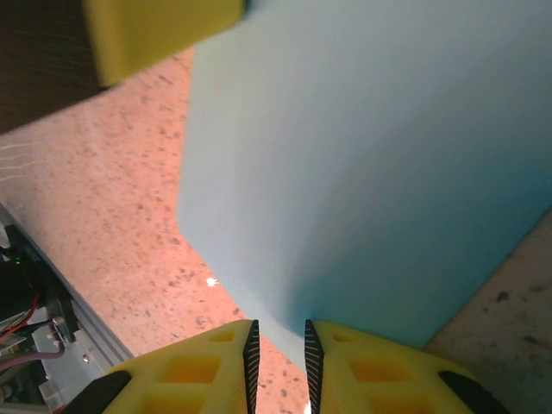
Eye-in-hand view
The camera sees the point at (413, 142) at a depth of 6.6 centimetres.
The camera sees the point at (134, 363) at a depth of 6.6 centimetres.
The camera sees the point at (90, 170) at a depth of 19.0 centimetres.
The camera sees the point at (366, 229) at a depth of 7.9 centimetres.
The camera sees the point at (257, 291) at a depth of 11.6 centimetres.
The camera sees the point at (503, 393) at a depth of 6.9 centimetres.
